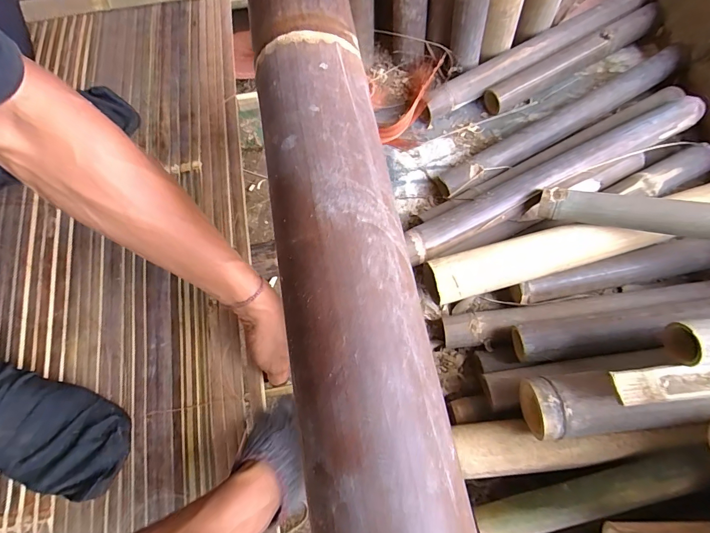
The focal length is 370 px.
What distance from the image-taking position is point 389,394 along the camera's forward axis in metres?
0.15

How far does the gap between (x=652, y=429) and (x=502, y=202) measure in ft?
1.34

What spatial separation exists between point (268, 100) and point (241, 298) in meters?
0.19

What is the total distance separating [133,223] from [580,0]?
120.6 centimetres

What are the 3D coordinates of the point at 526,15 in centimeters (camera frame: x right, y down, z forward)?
(39.9, -58.5, 86.2)

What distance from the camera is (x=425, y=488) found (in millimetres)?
138

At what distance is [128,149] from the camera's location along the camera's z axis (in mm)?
268

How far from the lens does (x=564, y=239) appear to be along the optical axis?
2.063ft

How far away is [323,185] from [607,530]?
20.41 inches

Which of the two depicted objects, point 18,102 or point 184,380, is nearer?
point 18,102

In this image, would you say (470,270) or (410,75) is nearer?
(470,270)

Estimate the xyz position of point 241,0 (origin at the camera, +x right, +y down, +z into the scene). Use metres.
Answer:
(-0.187, -0.438, 0.610)

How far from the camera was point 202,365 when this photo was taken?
0.42 m

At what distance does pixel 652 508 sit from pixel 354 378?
1.890 ft

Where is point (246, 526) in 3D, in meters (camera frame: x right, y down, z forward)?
(-0.085, 0.203, 0.290)

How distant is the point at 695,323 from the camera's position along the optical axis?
449 millimetres

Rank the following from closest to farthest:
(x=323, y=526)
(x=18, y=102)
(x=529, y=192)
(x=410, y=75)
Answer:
(x=323, y=526)
(x=18, y=102)
(x=529, y=192)
(x=410, y=75)

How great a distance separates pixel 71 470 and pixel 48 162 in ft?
1.01

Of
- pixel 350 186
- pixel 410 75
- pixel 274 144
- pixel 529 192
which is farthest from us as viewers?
pixel 410 75

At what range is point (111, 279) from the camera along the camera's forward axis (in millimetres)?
452

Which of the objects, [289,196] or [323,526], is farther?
[289,196]

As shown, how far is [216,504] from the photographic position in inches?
11.25

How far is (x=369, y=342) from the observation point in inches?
5.99
